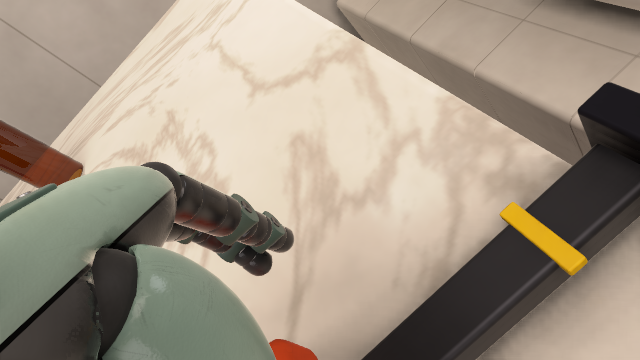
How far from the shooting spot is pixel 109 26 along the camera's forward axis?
59.50 inches

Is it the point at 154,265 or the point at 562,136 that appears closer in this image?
the point at 154,265

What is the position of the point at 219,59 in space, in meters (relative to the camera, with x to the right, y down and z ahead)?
(-0.123, -0.148, 0.532)

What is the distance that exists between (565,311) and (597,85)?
875 millimetres

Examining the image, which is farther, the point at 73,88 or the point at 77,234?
the point at 73,88

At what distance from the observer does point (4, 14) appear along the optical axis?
1.381 m

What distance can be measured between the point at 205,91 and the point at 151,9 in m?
1.231

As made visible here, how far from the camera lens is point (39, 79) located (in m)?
1.513

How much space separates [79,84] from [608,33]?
162.0 cm

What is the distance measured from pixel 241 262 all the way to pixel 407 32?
4.295 feet

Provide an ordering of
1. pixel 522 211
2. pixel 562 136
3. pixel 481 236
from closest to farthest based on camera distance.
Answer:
pixel 522 211 < pixel 481 236 < pixel 562 136

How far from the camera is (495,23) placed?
3.724 feet

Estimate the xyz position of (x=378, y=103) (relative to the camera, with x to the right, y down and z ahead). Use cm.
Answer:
(4.1, -5.3, 30.2)

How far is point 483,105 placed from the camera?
4.104ft

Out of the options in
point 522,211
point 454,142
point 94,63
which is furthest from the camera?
point 94,63

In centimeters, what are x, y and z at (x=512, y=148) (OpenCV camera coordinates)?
(9.7, -1.6, 21.9)

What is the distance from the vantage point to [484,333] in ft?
0.537

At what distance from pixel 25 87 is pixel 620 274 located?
1.799 m

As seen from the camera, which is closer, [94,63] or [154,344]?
[154,344]

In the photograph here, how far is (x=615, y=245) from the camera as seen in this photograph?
17.0cm

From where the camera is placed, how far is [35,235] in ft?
0.217

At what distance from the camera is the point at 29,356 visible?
0.054 m

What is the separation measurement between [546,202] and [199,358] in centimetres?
14.8
